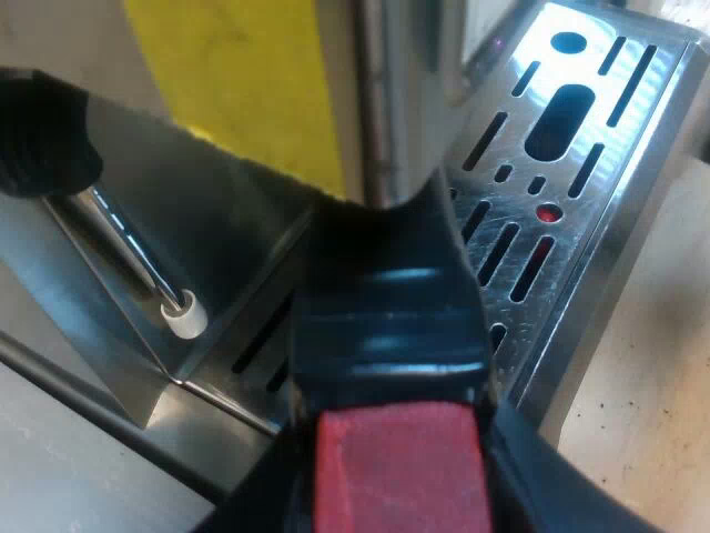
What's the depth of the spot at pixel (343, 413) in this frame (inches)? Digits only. 3.2
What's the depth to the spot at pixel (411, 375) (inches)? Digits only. 3.3
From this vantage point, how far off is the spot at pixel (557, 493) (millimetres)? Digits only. 81
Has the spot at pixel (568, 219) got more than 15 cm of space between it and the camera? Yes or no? yes
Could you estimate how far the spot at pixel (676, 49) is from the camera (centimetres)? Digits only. 33.9
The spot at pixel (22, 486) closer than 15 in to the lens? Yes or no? yes
